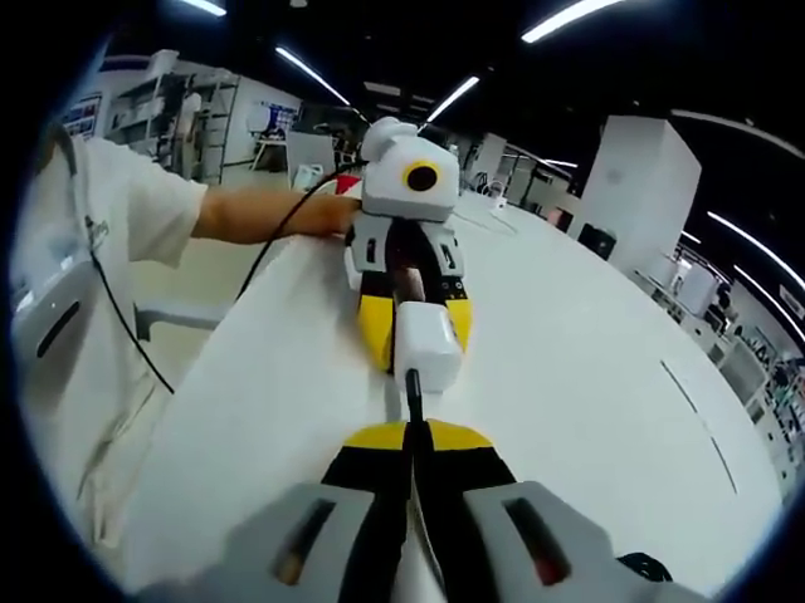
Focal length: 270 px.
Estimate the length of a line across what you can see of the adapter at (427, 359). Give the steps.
Physical size ≈ 5.8 cm
Opposite edges: (426, 392), (430, 303)
Size in the image = sqrt((430 - 426)^2 + (392 - 303)^2) = 89 px
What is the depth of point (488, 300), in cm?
29.9
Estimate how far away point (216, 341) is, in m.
0.139
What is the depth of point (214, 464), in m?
0.079
